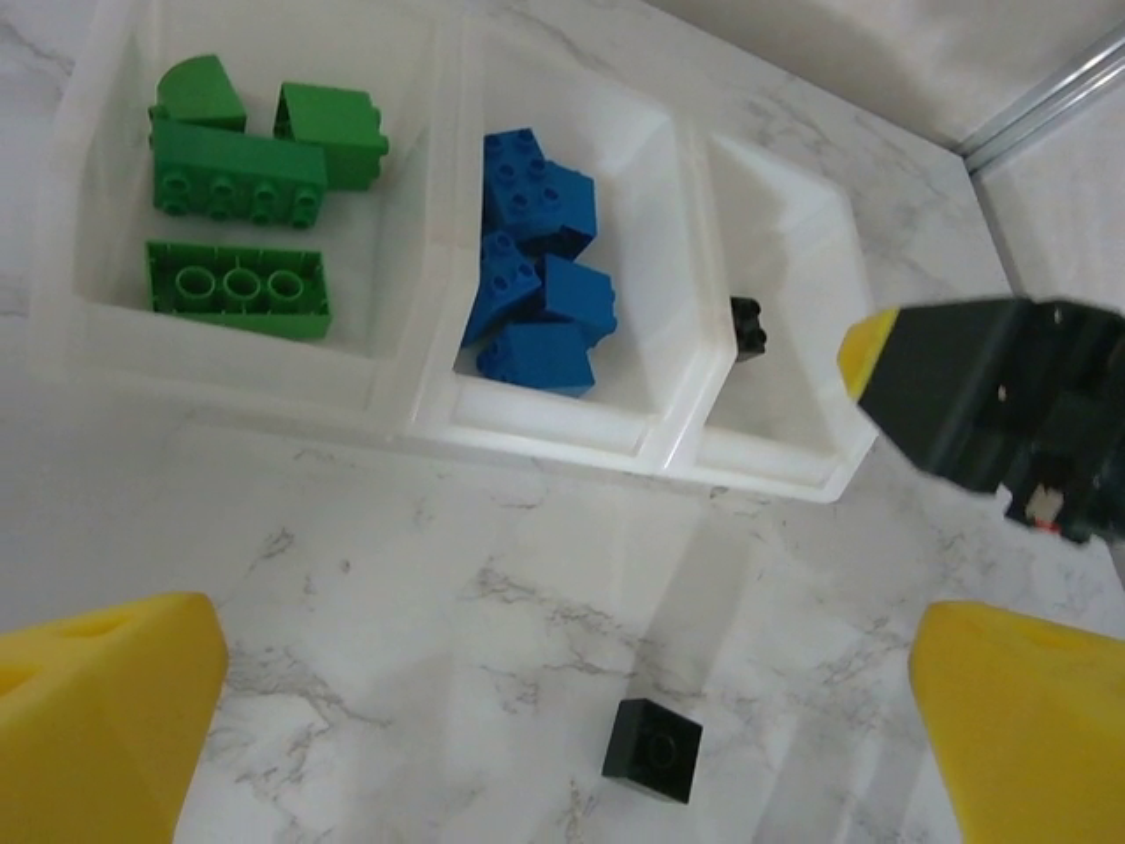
### Would a finger opening of 0.7 inches be wide enough for the green brick at pixel (x=220, y=174)? Return a boolean.
False

### In the camera's frame, what displacement brings the green lego at pixel (x=329, y=118) to where the green brick at pixel (x=220, y=174) is? Give left/right, up/down and forward/back.
Left 1.3 inches, down 1.4 inches and back 1.2 inches

